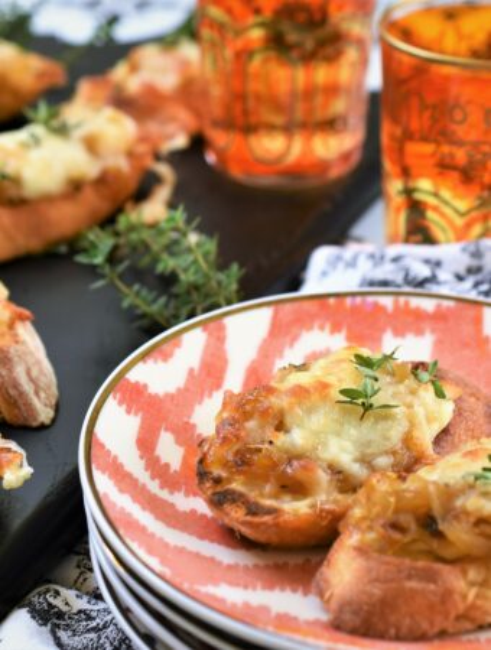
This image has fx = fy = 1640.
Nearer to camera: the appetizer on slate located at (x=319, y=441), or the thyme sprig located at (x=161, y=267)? The appetizer on slate.
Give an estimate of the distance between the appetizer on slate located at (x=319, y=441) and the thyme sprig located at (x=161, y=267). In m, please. 0.167 metres.
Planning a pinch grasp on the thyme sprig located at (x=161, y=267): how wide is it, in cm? 4.2 centimetres.
